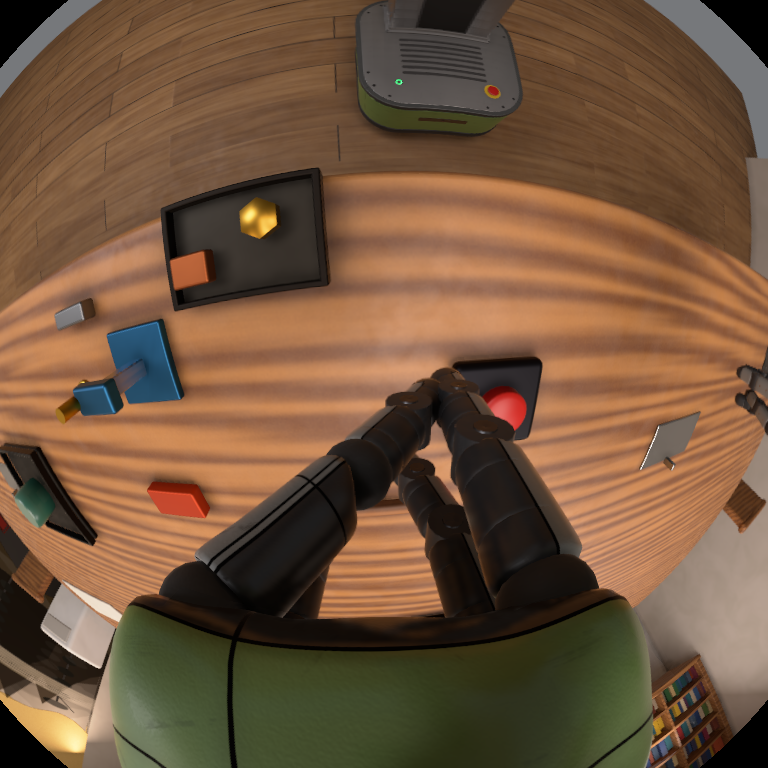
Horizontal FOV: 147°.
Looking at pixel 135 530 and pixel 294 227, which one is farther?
pixel 135 530

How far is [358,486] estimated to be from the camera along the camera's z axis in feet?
0.222

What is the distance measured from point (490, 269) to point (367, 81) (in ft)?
2.318

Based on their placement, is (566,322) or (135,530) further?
(135,530)

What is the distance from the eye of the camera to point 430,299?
26.1 centimetres

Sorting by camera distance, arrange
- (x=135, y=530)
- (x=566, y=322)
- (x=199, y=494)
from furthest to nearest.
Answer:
(x=135, y=530), (x=199, y=494), (x=566, y=322)

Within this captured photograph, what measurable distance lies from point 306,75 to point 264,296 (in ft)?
3.422

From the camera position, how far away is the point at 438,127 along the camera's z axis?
25.41 inches

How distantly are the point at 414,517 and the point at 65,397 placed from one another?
516 millimetres

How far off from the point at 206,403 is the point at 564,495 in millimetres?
521

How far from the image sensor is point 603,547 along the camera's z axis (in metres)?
0.523

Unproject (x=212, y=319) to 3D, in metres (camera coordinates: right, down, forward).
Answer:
(-0.165, -0.062, 0.251)

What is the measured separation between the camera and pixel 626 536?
526 mm

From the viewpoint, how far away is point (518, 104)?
0.506 m

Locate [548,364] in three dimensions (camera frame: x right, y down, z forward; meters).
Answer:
(0.182, -0.022, 0.297)

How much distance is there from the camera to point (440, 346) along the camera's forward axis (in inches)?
11.04

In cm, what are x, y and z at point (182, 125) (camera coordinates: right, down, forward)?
(-73.3, -94.1, 61.7)

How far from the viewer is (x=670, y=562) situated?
0.847 m

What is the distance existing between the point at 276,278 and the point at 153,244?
0.476 ft

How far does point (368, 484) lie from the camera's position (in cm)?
6.8

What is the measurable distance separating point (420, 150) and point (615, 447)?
3.217 ft

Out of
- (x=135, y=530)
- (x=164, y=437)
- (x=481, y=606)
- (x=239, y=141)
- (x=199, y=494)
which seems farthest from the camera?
(x=239, y=141)

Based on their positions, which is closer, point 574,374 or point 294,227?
point 294,227
